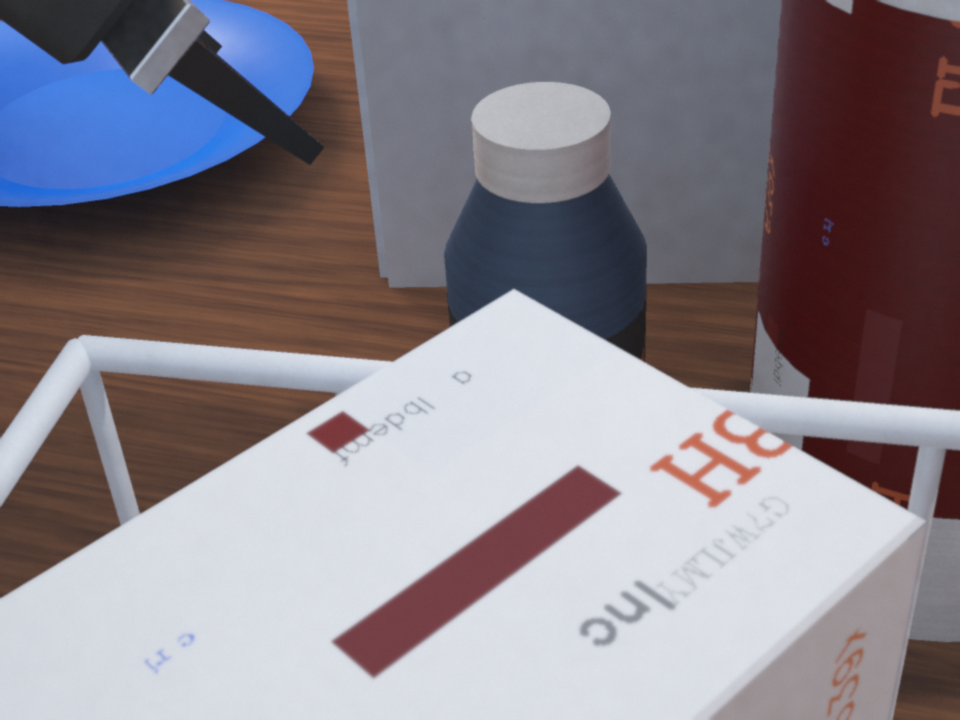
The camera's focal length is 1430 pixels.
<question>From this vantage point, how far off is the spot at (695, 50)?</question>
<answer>approx. 40.4 cm</answer>
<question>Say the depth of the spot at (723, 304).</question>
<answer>approx. 44.4 cm</answer>
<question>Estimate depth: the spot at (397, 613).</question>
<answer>approx. 14.9 cm</answer>
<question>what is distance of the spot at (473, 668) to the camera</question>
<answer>approx. 14.3 cm</answer>
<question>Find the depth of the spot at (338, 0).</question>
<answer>approx. 63.7 cm</answer>
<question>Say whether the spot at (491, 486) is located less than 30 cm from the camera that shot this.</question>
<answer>yep</answer>
